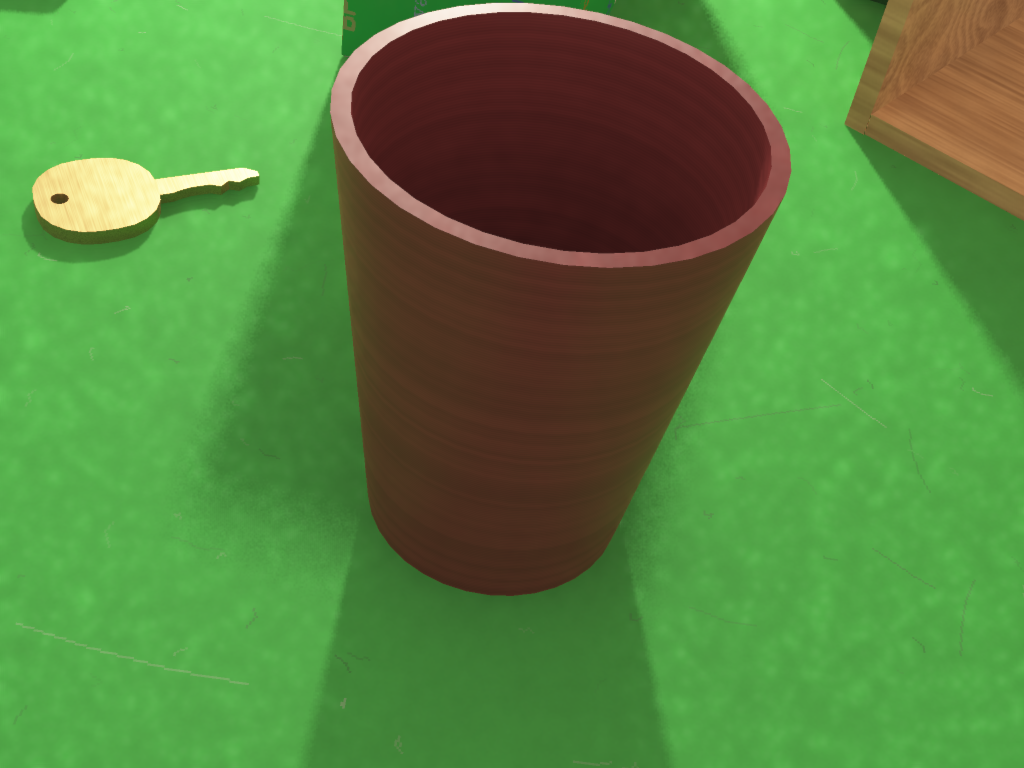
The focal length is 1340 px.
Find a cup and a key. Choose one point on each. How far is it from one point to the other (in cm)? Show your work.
Cup: pixel (516, 336), depth ~ 18.9 cm
Key: pixel (117, 197), depth ~ 30.7 cm
Offset in the image plane ~ 9.8 cm
Depth offset = 30.7 - 18.9 = 11.8 cm
Total distance = sqrt(offset in the image plane**2 + depth offset**2) = sqrt(9.8**2 + 11.8**2) = 15.3 cm
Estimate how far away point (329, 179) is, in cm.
32.9
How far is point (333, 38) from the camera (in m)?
0.376
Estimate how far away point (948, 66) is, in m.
0.399
